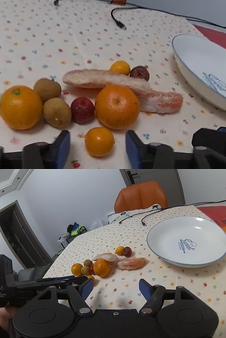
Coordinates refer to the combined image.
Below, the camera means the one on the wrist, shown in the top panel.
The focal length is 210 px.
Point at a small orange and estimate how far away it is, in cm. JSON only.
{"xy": [99, 141], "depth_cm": 16.8}
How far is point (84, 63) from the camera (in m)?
0.28
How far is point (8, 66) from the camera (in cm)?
24.2
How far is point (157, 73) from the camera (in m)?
0.31
